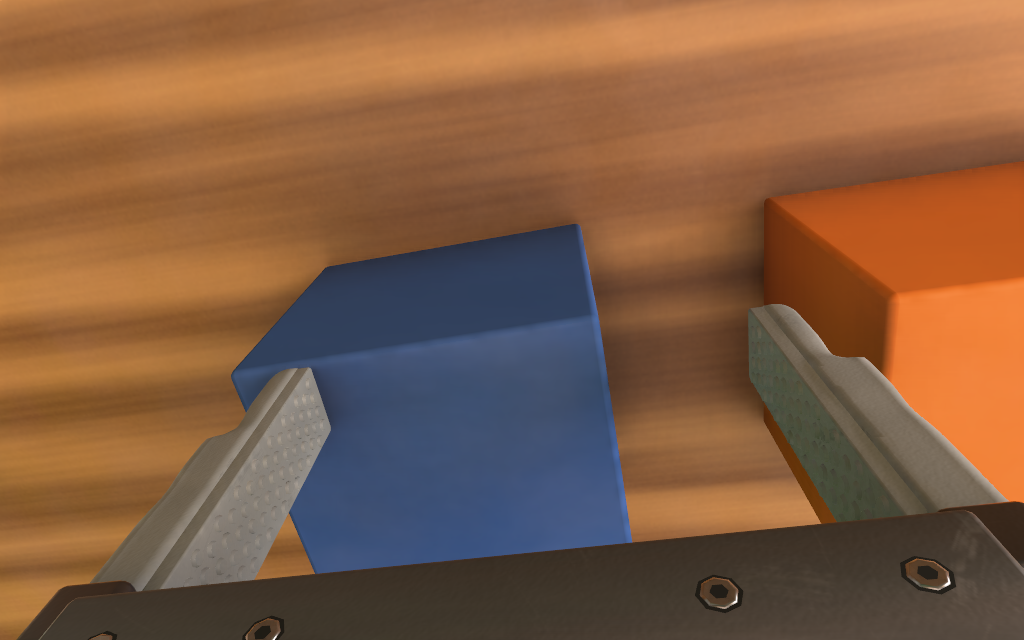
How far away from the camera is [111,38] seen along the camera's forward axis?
213 millimetres

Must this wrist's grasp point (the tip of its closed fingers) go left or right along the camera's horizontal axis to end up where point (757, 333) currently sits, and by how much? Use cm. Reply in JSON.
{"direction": "right", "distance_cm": 5.3}

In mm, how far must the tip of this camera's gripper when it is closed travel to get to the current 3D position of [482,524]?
53

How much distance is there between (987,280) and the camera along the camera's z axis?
0.467 feet

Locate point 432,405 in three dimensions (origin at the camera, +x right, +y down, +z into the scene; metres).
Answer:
(-0.021, 0.023, 0.169)

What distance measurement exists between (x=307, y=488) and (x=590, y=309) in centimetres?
9.7

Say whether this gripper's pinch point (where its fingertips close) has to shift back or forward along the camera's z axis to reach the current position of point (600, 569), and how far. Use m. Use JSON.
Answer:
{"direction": "back", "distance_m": 0.092}

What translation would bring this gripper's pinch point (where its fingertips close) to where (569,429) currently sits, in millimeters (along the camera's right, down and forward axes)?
(11, 16, 7)

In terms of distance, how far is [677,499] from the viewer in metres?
0.28

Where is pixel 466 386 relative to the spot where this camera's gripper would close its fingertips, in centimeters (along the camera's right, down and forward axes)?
(-1.6, 0.4, 0.2)

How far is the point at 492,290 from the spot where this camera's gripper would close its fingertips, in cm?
3.3

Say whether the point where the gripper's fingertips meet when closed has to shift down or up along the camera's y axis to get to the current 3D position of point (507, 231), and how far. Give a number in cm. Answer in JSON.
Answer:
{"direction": "up", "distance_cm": 4.6}

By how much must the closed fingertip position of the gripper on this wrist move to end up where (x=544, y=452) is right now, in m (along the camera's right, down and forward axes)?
(0.005, 0.023, 0.010)

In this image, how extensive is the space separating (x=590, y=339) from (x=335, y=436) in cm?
7.5

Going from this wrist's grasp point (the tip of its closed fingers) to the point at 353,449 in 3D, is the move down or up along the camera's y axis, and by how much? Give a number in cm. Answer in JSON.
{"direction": "down", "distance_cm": 2.3}

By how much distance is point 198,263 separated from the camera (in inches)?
9.69

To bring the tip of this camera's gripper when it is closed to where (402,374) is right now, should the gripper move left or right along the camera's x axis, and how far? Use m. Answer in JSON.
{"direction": "left", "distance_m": 0.033}

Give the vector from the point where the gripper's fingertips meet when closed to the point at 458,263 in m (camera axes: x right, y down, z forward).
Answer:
(-0.022, -0.032, 0.051)

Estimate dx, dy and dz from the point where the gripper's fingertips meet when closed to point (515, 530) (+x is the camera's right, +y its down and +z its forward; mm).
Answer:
(-3, 48, 22)

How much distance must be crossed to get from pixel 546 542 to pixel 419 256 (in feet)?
0.35
